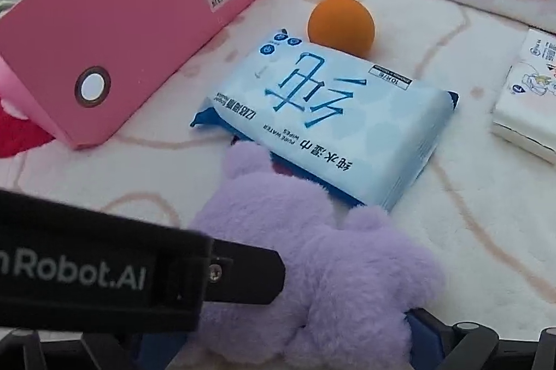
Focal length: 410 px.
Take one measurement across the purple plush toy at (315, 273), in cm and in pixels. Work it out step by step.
True size ~ 6.6 cm
Edges: (308, 367), (322, 187)
Apparent size = sqrt((322 - 308)**2 + (367 - 187)**2) = 181 px
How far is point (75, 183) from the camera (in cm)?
22.6
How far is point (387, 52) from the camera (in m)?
0.230
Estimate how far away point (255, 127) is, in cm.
19.8
